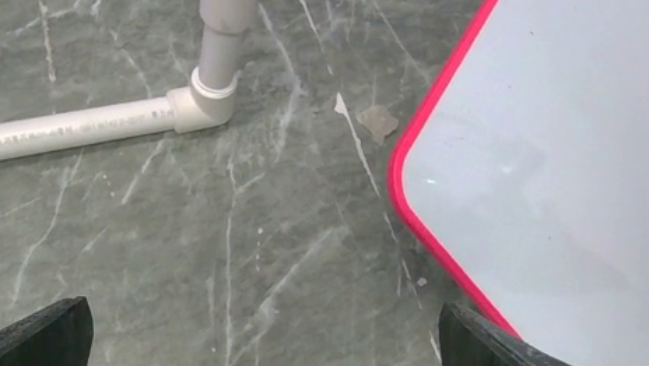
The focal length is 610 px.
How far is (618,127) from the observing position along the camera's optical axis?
16.88 inches

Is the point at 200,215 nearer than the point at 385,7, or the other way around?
the point at 200,215

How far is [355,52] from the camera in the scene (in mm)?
552

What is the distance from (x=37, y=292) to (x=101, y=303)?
43 mm

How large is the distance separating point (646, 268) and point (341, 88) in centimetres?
27.3

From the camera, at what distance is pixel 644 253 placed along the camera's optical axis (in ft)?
1.442

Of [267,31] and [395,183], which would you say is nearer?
[395,183]

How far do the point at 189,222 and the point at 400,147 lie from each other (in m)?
0.202

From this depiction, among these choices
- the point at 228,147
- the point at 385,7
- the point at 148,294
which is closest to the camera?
the point at 148,294

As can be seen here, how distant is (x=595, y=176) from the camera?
40.4 centimetres

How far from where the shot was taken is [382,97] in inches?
21.06

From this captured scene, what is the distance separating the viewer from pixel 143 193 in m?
0.441

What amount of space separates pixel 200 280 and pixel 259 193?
8.3 centimetres

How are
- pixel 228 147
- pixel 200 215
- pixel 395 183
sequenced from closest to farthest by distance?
1. pixel 395 183
2. pixel 200 215
3. pixel 228 147

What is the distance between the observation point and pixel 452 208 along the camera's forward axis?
12.39 inches

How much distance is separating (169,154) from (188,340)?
0.146 m

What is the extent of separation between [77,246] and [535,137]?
1.008 feet

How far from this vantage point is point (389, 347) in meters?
0.428

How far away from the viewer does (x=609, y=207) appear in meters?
0.413

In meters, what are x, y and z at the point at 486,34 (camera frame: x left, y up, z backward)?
(-0.087, 0.080, -0.344)

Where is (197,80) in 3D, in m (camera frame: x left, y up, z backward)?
(0.092, 0.073, -0.439)

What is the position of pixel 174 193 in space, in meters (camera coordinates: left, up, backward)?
(0.113, -0.008, -0.447)

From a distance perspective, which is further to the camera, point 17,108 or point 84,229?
point 17,108
